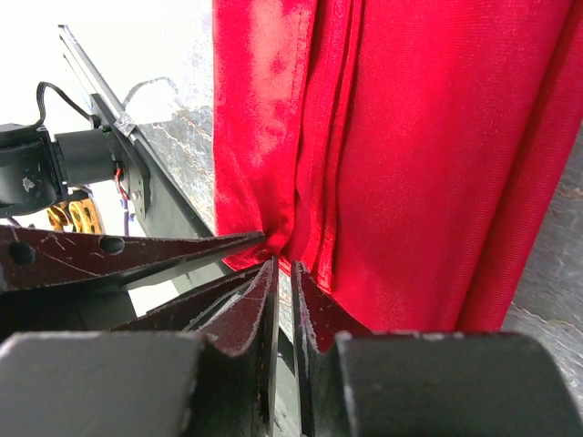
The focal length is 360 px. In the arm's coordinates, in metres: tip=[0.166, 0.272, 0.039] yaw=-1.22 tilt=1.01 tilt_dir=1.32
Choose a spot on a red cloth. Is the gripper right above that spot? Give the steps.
Red cloth: at (395, 134)
Going straight down, the gripper lands at: (323, 254)
Error right in the picture ≈ 0.029 m
Error up in the picture ≈ 0.056 m
Picture right, in the arm's axes = (cos(yaw), sin(yaw)) = (cos(-1.22), sin(-1.22)) = (0.344, -0.939)
Picture up, in the arm's axes = (-sin(yaw), cos(yaw)) = (0.939, 0.344)
Move = error right * picture right + error up * picture up = 0.029 * (0.344, -0.939) + 0.056 * (0.939, 0.344) = (0.063, -0.008) m
Target = tip + move = (0.166, 0.272) + (0.063, -0.008) = (0.229, 0.264) m
Length of the move = sqrt(0.063^2 + (-0.008)^2) = 0.064 m
Lined up (within 0.02 m)? 0.064 >= 0.02, so no
